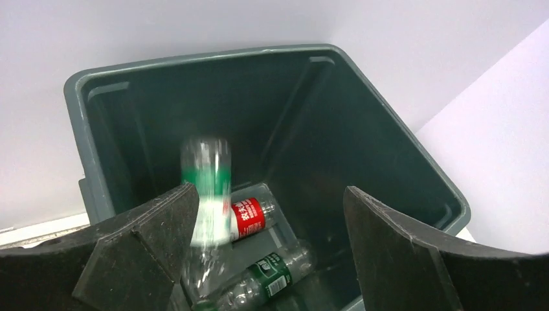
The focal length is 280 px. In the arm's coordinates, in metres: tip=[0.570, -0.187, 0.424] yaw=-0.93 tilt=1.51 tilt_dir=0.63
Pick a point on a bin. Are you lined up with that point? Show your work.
Bin: pixel (194, 59)
Where the gripper would land if lowered vertically: (208, 298)
Gap right in the picture ≈ -0.067 m
Gap up in the picture ≈ 0.174 m
Picture right, in the arm's axes = (cos(yaw), sin(yaw)) = (cos(-0.93), sin(-0.93)) = (0.598, -0.802)
Picture up, in the arm's axes = (-sin(yaw), cos(yaw)) = (0.802, 0.598)
Move = gap right * picture right + gap up * picture up = -0.067 * (0.598, -0.802) + 0.174 * (0.802, 0.598) = (0.099, 0.158) m
Target = tip + move = (0.570, -0.187) + (0.099, 0.158) = (0.669, -0.029) m
Distance to move = sqrt(0.099^2 + 0.158^2) = 0.186 m
Lined up (within 0.02 m)? 0.186 >= 0.02, so no
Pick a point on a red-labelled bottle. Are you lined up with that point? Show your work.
Red-labelled bottle: pixel (249, 217)
Where the gripper would land if lowered vertically: (208, 298)
Gap right in the picture ≈ 0.056 m
Gap up in the picture ≈ 0.144 m
Picture right, in the arm's axes = (cos(yaw), sin(yaw)) = (cos(-0.93), sin(-0.93)) = (0.598, -0.802)
Picture up, in the arm's axes = (-sin(yaw), cos(yaw)) = (0.802, 0.598)
Move = gap right * picture right + gap up * picture up = 0.056 * (0.598, -0.802) + 0.144 * (0.802, 0.598) = (0.149, 0.041) m
Target = tip + move = (0.570, -0.187) + (0.149, 0.041) = (0.719, -0.146) m
Distance to move = sqrt(0.149^2 + 0.041^2) = 0.155 m
Lined up (within 0.02 m)? 0.155 >= 0.02, so no
